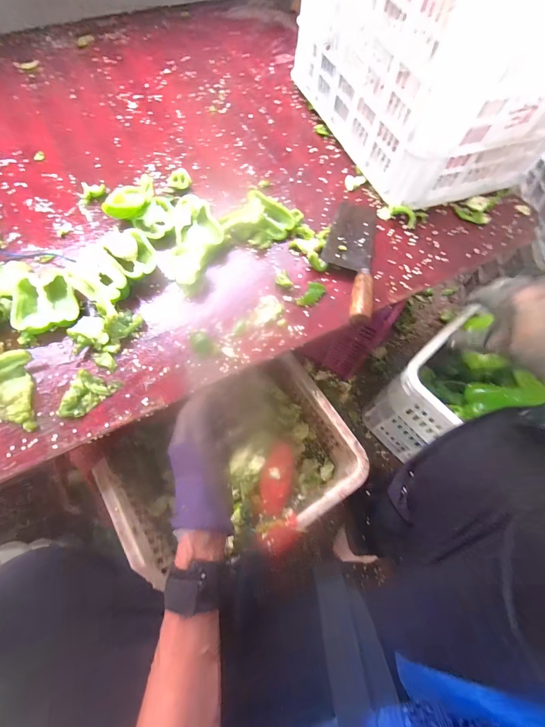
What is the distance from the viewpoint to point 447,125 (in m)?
0.438

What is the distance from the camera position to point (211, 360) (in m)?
0.425

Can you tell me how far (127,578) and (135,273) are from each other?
424 millimetres

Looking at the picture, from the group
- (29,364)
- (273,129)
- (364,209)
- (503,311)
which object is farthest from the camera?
(273,129)

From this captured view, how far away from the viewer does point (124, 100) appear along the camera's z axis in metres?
0.670

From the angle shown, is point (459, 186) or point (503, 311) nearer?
point (503, 311)

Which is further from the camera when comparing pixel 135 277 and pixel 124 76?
pixel 124 76

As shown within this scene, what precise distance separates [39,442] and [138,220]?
0.375 m

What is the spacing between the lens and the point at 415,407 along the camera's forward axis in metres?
0.538

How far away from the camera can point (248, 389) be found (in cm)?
57.0

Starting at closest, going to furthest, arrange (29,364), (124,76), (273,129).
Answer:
1. (29,364)
2. (273,129)
3. (124,76)

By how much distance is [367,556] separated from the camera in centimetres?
50.5

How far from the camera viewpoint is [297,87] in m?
0.688

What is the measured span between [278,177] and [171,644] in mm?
697

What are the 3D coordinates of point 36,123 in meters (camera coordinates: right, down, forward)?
(-0.497, -0.506, 0.612)

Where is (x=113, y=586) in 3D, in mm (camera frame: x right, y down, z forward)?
(-196, 273, 357)

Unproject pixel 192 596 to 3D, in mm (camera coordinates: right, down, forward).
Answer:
(-68, 199, 249)

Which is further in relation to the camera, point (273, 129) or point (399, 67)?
point (273, 129)

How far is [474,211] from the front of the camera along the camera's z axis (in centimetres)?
54.1

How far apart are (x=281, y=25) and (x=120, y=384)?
1.086 m

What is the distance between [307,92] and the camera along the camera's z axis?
2.172 feet

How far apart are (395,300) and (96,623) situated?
57.8cm

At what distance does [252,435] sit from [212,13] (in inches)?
47.91
